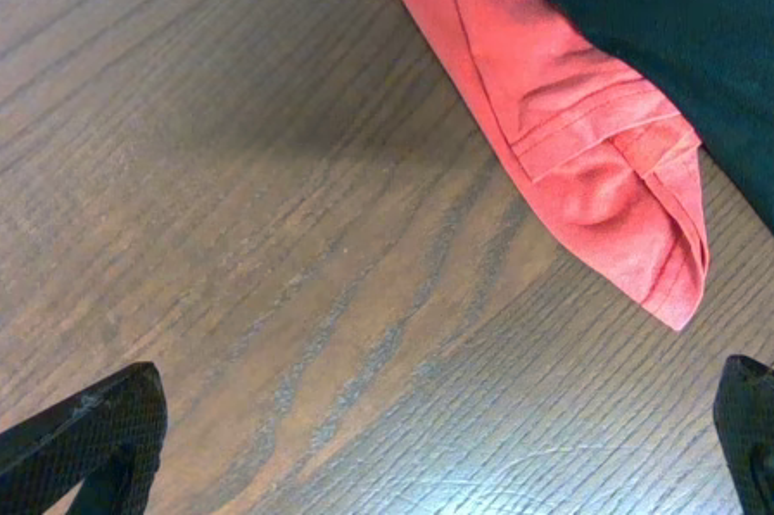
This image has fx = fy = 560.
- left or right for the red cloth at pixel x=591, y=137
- My answer: right.
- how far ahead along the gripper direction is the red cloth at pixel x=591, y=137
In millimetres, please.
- 132 mm.
